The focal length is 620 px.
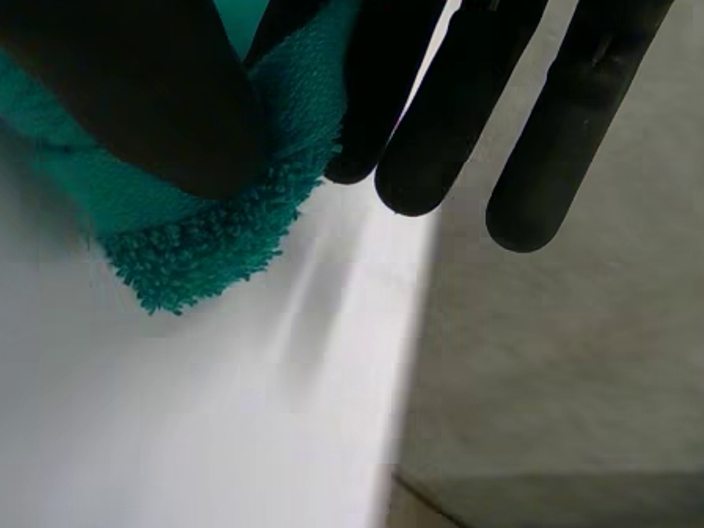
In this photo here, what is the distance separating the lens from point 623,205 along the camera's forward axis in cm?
75.2

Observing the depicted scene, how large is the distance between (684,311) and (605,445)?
0.331 metres

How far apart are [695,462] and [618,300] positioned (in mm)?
393

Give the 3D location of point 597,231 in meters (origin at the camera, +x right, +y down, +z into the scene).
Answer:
(0.309, -0.041, 0.784)

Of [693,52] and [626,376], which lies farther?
[626,376]

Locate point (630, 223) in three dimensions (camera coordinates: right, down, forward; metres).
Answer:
(0.343, -0.050, 0.766)

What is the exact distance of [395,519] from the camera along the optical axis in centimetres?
122.9

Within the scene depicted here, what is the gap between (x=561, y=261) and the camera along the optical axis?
0.829m

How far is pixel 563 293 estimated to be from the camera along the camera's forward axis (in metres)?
0.863

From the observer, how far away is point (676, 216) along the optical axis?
2.446 feet

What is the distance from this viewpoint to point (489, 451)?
115.2 centimetres

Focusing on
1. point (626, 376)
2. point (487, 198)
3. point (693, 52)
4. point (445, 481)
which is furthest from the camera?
point (445, 481)

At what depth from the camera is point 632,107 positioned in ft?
2.189

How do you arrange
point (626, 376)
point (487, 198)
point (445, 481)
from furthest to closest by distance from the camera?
1. point (445, 481)
2. point (626, 376)
3. point (487, 198)

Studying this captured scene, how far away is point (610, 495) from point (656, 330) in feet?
1.443

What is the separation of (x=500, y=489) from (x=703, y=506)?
34.8cm

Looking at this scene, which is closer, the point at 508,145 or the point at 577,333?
the point at 508,145

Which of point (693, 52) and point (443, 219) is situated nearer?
point (693, 52)

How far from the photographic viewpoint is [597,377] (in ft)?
3.144

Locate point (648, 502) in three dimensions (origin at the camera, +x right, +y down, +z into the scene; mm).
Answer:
(532, 428, 1143)

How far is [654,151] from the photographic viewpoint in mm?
696

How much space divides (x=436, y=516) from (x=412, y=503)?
77 millimetres

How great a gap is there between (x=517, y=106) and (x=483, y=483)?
807mm
